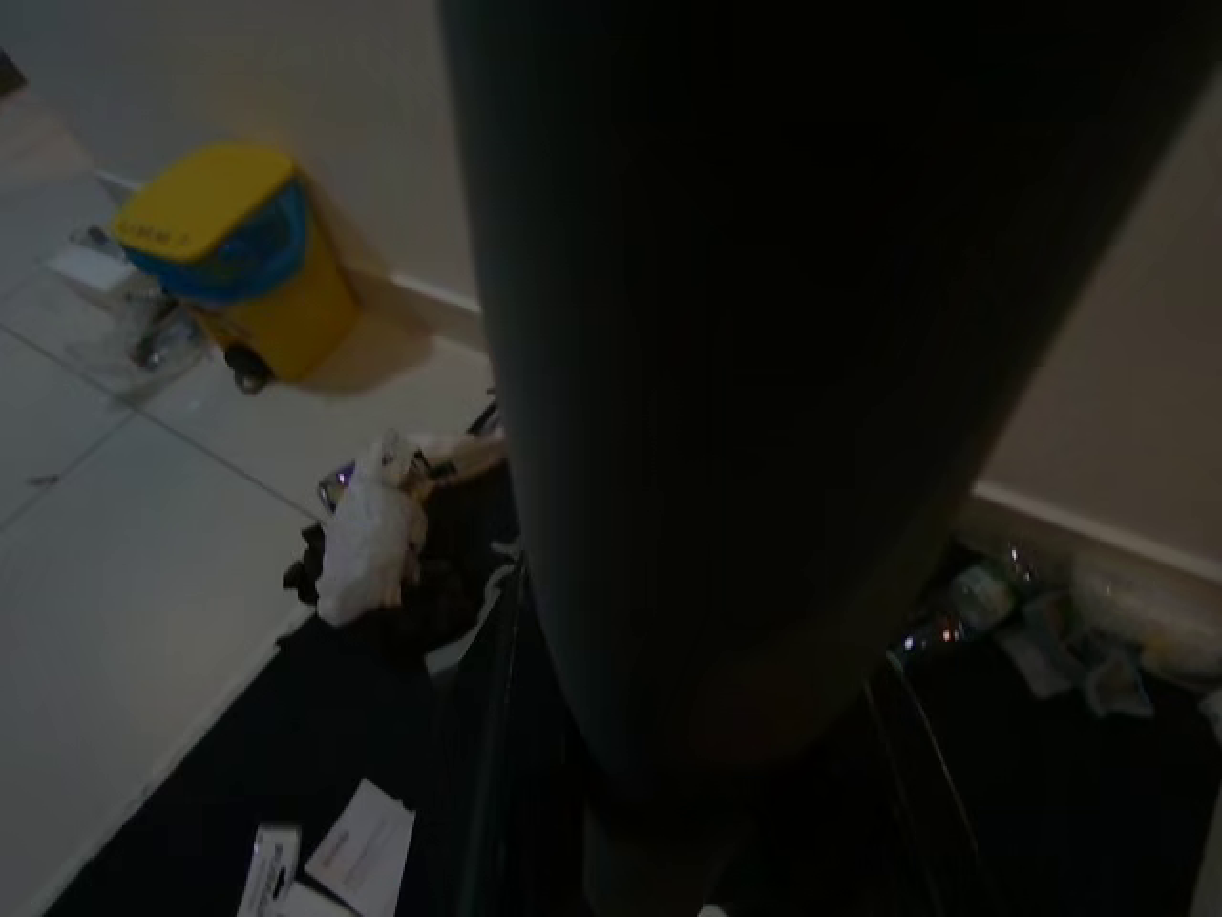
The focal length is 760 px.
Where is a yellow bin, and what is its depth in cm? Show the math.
Pixel: (222, 228)
Edge pixels: (173, 166), (331, 347)
Apparent size = √((331 − 173)² + (347 − 166)²) = 240 px
True size ≈ 26.1 cm
Distance from the camera = focal length × true size ÷ apparent size = 760 × 26.1 ÷ 240 = 82.7 cm
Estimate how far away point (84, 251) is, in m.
1.032
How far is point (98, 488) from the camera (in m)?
0.871
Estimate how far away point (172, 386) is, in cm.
94.1
